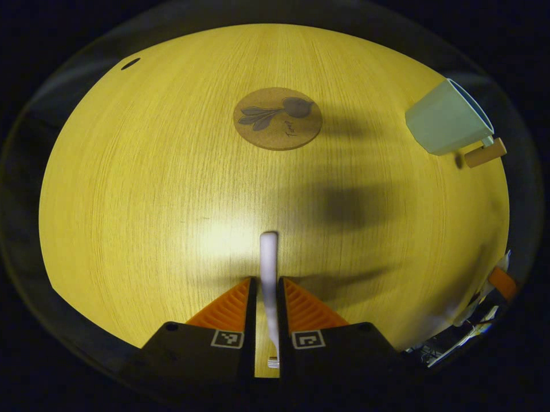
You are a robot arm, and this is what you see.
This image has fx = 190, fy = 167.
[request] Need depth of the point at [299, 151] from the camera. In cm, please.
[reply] Roughly 14.0 cm.
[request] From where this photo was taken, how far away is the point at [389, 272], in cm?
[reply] 13.4 cm.
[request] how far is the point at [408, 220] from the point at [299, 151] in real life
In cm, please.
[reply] About 12.2 cm, straight-line.
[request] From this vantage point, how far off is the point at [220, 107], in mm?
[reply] About 142 mm.
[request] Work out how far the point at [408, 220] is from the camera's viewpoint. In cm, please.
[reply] Depth: 13.7 cm.
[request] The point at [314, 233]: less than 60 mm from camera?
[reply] No
